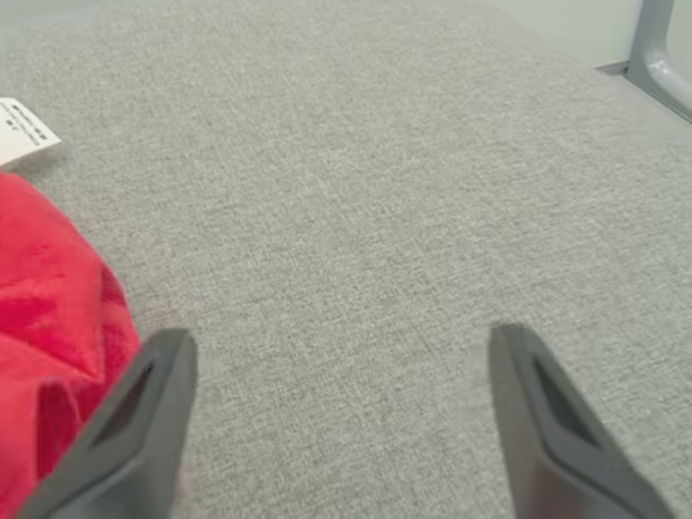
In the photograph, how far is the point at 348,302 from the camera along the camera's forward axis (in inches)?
9.26

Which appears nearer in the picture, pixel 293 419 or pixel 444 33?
pixel 293 419

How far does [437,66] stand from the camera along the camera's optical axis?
0.37 metres

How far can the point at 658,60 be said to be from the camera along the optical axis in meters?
1.02

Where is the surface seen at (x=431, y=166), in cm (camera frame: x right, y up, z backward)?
(3.4, 3.7, -29.5)

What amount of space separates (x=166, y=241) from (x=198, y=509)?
0.10m

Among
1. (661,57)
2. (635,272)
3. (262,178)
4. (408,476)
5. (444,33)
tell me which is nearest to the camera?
(408,476)

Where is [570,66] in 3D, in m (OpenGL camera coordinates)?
(0.117, 0.101, -0.393)

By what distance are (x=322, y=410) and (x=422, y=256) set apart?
0.07 m

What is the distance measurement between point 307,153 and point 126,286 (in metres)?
0.10

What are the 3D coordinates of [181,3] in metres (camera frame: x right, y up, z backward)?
(-0.100, 0.155, -0.447)

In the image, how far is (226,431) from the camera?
0.651ft

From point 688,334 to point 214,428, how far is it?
0.15m

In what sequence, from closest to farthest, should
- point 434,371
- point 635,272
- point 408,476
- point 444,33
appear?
point 408,476 < point 434,371 < point 635,272 < point 444,33

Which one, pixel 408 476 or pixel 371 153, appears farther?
pixel 371 153

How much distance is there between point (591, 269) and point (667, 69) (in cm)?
87.5

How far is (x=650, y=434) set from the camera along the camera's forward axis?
0.680 ft

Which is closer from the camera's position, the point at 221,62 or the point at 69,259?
the point at 69,259

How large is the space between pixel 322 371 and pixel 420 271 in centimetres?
5.4

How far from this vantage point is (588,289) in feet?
0.81

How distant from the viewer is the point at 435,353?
222 millimetres

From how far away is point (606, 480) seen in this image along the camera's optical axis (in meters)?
0.08

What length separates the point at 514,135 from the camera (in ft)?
1.04
